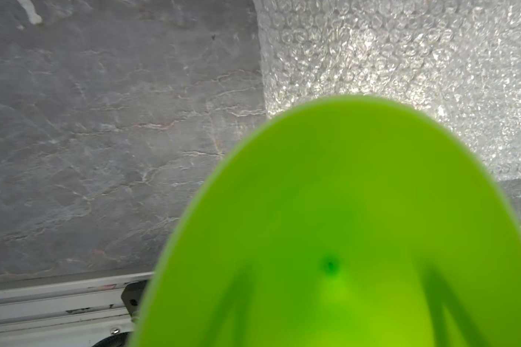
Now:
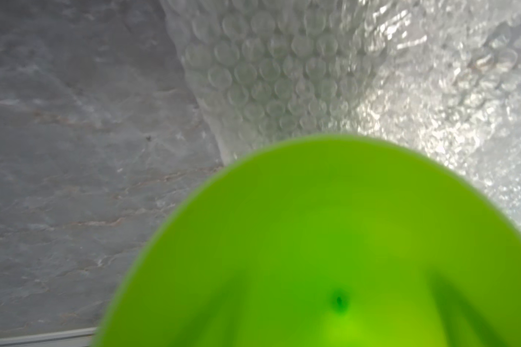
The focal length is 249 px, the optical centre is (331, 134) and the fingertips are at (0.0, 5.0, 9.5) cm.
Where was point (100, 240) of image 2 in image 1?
[151, 147]
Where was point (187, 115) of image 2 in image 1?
[244, 17]
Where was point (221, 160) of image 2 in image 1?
[261, 61]
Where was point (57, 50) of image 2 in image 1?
out of view
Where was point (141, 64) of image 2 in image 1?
out of view
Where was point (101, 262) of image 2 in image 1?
[145, 177]
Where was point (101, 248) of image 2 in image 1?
[150, 158]
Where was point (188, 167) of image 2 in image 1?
[237, 67]
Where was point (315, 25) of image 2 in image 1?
out of view
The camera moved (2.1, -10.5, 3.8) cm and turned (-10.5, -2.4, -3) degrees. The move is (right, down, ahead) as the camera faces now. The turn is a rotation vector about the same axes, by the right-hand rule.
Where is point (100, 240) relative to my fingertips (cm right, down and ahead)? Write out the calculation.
Same point in image 1: (151, 147)
Lens distortion: small
With the camera's turn undone = (151, 147) rotated by (10.5, 2.4, 3) degrees = (165, 92)
Parallax in y = 92 - 240 = -148 px
Pixels from centre = 92 - 134 = -42 px
Depth = (focal length * move down - pixels from centre * move ahead) / parallax = (249 * (-10.5) - (-42) * 3.8) / (-148) = (-2614.5 - (-159.6)) / (-148) = -2454.9 / (-148) = 16.6 cm
Right of the camera: about -15.5 cm
Down from the camera: about 6.6 cm
From the fingertips = (right, down, depth) - fingertips = (-15.5, 6.6, 16.6) - (0.0, 5.0, 9.5) = (-15.5, 1.6, 7.1) cm
Is that point where the fingertips would close? no
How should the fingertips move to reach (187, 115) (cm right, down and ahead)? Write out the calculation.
Same point in image 1: (244, 17)
Lens distortion: small
With the camera's turn undone = (244, 17) rotated by (10.5, 2.4, 3) degrees = (254, -47)
Parallax in y = -47 - 115 = -162 px
Pixels from centre = -47 - 134 = -181 px
Depth = (focal length * move down - pixels from centre * move ahead) / parallax = (249 * (-10.5) - (-181) * 3.8) / (-162) = (-2614.5 - (-687.8)) / (-162) = -1926.7 / (-162) = 11.9 cm
Right of the camera = (x - centre x) * depth / focal length = (187 - 331) * 11.9 / 249 = -6.9 cm
Down from the camera = (y - centre y) * depth / focal length = (115 - 134) * 11.9 / 249 = -0.9 cm
From the fingertips = (right, down, depth) - fingertips = (-6.9, -0.9, 11.9) - (0.0, 5.0, 9.5) = (-6.9, -5.9, 2.4) cm
Is that point where the fingertips would close? no
